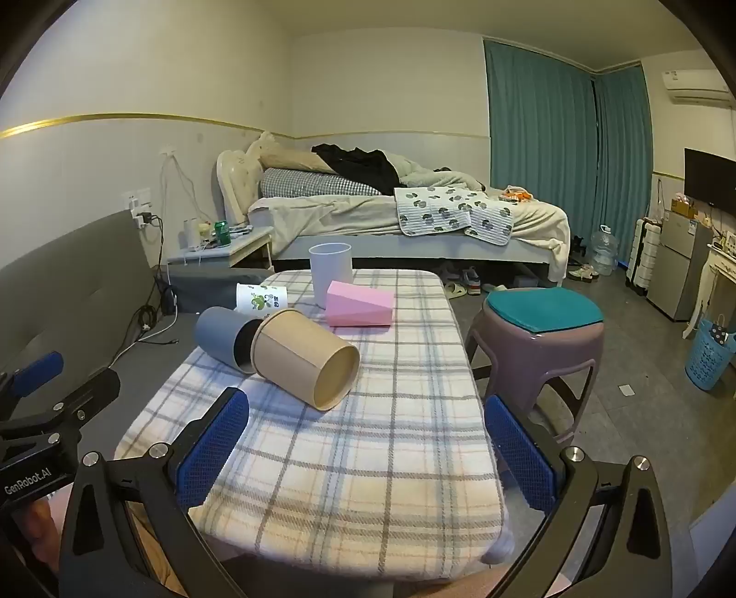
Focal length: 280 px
Say the depth of the blue-grey cup seen at (221, 338). (in cm) -> Roughly 30.8 cm from the viewpoint.
Depth to the pink cup seen at (359, 311), please. (in cm) -> Somewhere near 40.3 cm.
I want the one farther from the camera, the spot at pixel (311, 310) or the spot at pixel (277, 404). -> The spot at pixel (311, 310), I'd say.
How far off is the spot at pixel (266, 493) from whoever took this picture in cm? -> The spot at pixel (266, 493) sits about 18.8 cm away.
